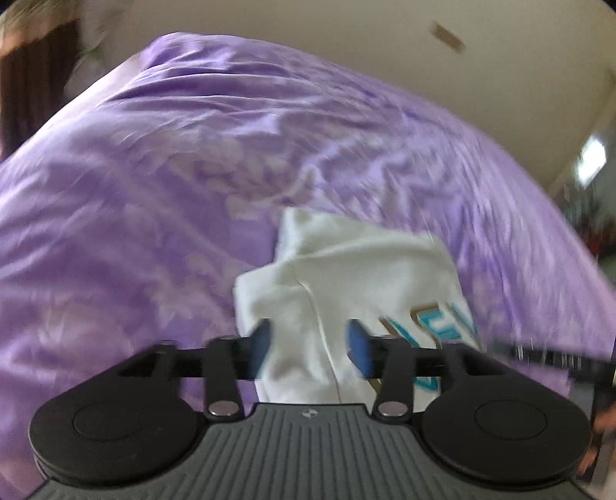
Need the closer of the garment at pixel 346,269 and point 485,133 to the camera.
the garment at pixel 346,269
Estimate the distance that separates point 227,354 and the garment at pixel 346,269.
approximately 20.6 centimeters
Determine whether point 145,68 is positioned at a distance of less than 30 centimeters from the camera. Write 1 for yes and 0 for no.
0
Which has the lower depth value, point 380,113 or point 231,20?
point 380,113
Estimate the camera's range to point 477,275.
approximately 39.4 centimeters
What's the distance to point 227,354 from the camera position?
approximately 8.6 centimeters
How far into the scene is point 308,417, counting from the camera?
approximately 5.8 centimeters
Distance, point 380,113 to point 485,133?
approximately 165.9 centimeters
